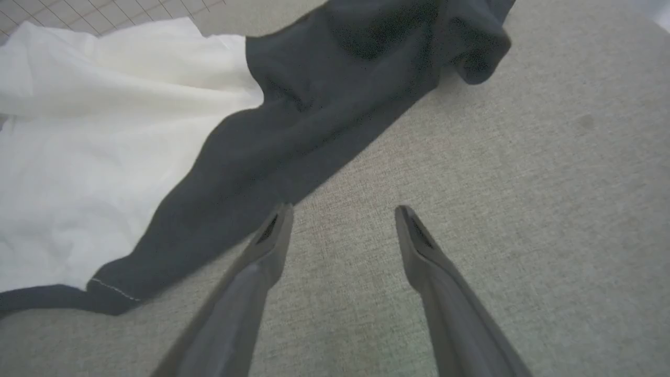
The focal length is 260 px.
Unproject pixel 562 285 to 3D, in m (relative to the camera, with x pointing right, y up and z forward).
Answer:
(0.115, -0.049, 0.125)

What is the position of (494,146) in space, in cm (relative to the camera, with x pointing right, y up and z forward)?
(10.0, 2.6, 16.0)

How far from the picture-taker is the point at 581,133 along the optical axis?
0.15m

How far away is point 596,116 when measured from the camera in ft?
0.50

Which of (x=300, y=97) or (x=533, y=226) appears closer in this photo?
(x=533, y=226)

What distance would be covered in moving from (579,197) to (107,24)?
101.5cm

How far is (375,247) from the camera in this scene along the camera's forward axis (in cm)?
14.7

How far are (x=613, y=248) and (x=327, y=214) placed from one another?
0.15 meters

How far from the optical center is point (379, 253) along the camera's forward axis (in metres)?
0.14

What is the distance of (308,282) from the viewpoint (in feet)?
0.48

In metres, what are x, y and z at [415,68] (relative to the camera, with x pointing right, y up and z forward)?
(0.056, 0.082, 0.177)

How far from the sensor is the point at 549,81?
0.554 feet

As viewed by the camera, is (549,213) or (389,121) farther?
(389,121)

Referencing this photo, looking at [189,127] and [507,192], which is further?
[189,127]

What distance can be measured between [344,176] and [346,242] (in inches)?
1.67

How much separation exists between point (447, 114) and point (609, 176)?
0.314 feet

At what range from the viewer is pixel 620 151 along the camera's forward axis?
0.14 meters

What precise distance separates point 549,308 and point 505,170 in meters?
0.08

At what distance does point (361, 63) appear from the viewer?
18.7 centimetres

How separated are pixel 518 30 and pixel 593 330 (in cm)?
20.3

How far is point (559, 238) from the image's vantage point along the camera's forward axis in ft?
0.44
